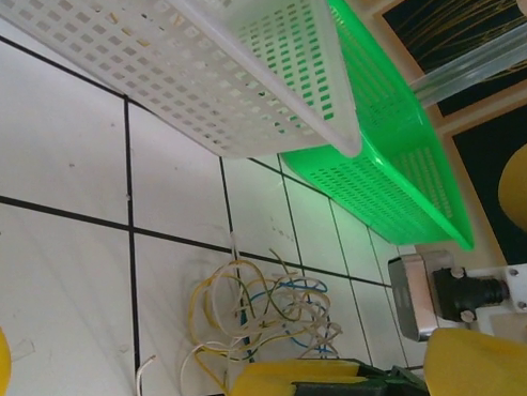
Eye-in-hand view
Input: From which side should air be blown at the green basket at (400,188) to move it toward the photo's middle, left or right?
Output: right
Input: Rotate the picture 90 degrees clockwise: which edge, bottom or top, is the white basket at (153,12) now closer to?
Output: top
